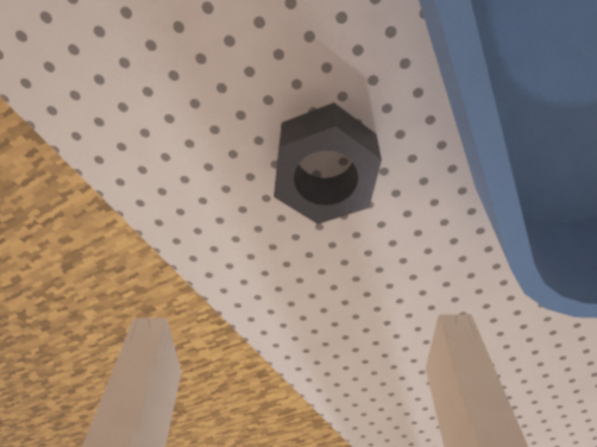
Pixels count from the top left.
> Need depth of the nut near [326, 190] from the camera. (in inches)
In this image, the depth of the nut near [326, 190] is roughly 8.1 inches.
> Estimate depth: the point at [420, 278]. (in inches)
The point at [420, 278] lies at roughly 9.8 inches from the camera.
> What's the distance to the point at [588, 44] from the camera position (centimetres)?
The range from the camera to the point at [588, 44] is 17.5 centimetres.
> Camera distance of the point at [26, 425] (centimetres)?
Looking through the camera, the point at [26, 425] is about 162.1 centimetres away.
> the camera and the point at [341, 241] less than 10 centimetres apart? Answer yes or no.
no
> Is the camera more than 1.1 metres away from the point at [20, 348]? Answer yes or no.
yes
